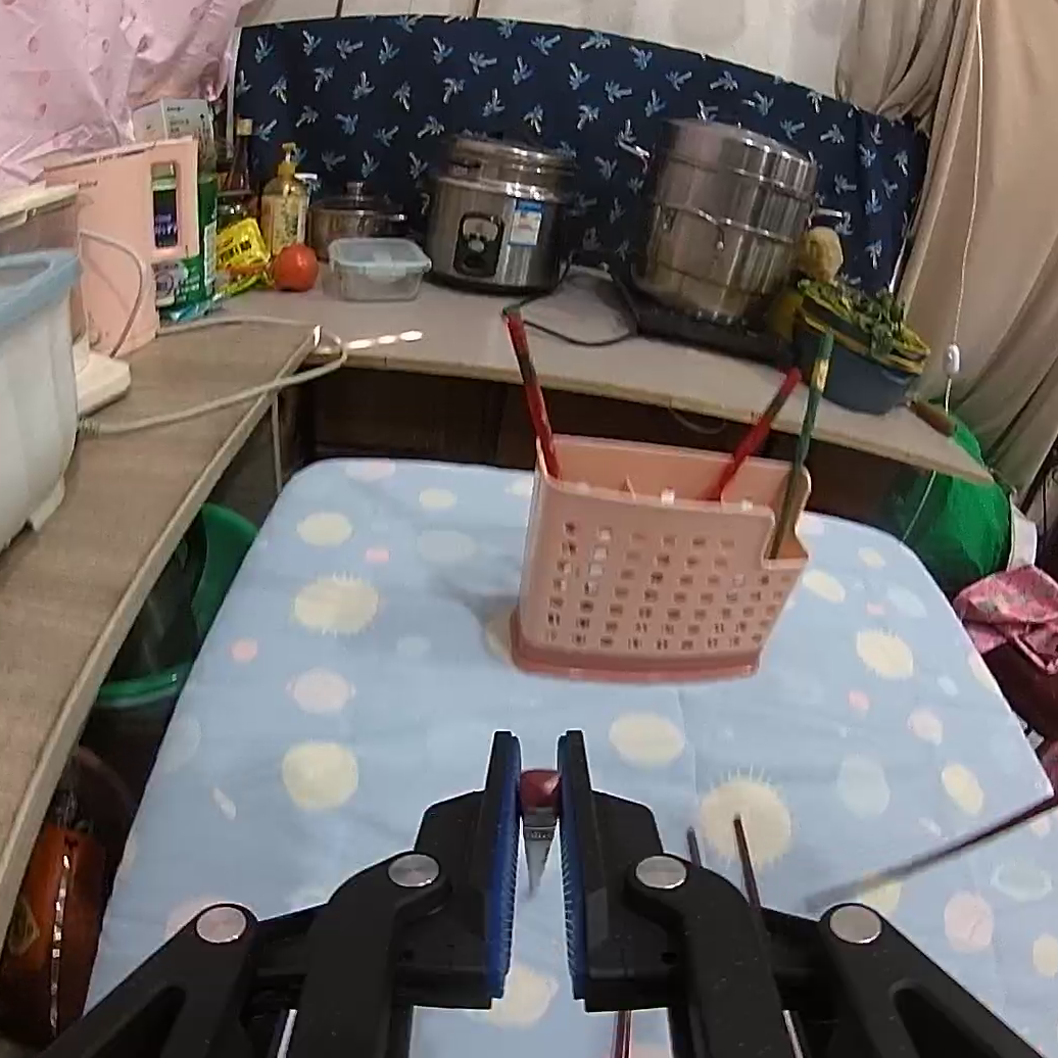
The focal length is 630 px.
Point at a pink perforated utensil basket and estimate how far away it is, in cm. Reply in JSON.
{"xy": [655, 577], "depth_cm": 37.8}
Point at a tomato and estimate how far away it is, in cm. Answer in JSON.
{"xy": [294, 266], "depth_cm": 83.1}
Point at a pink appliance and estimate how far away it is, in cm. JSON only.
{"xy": [139, 230], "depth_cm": 51.1}
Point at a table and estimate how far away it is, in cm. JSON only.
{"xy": [374, 740], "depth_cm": 36.0}
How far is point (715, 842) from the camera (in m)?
0.339
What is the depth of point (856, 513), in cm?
104.3
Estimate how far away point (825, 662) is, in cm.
47.0
